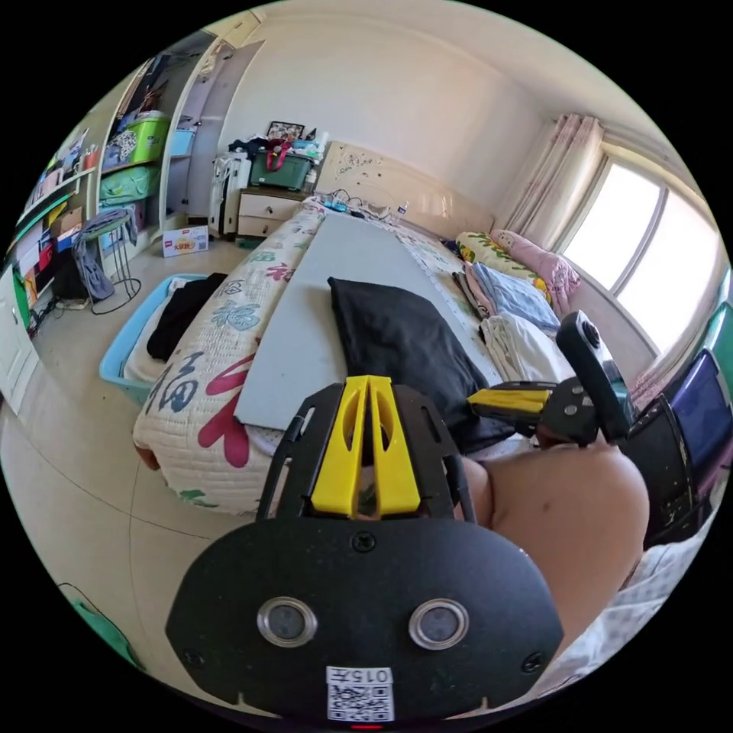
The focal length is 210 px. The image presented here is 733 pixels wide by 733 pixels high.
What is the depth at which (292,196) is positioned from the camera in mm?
1437

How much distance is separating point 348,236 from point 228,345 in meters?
0.91

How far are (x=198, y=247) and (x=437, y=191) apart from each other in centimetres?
261.4

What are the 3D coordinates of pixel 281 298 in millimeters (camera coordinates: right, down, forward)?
(-178, -152, 395)

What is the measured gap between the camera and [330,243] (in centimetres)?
74.6

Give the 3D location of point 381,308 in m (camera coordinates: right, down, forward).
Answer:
(0.023, -0.132, 0.419)

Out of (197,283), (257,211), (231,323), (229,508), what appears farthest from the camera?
(257,211)

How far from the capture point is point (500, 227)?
206.3cm

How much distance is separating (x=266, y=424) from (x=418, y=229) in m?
2.68

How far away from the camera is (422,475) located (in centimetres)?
6.8

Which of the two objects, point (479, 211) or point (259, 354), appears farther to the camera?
point (479, 211)

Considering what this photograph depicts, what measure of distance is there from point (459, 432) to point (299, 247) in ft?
2.58

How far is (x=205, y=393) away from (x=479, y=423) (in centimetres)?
42.2

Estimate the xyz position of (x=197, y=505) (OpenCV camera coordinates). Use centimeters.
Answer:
(-25.0, 18.9, 21.2)

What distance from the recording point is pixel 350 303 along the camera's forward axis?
0.40 metres

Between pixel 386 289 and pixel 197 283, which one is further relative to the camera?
pixel 197 283

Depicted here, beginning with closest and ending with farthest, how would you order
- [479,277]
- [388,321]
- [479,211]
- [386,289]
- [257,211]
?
1. [388,321]
2. [386,289]
3. [479,277]
4. [257,211]
5. [479,211]

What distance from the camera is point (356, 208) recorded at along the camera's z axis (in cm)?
160.2

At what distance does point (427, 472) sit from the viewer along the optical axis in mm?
69

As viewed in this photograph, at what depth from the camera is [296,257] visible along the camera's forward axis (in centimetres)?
60.3

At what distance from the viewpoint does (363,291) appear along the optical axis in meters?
0.44

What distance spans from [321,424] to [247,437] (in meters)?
0.20

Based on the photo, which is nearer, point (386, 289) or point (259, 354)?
point (259, 354)
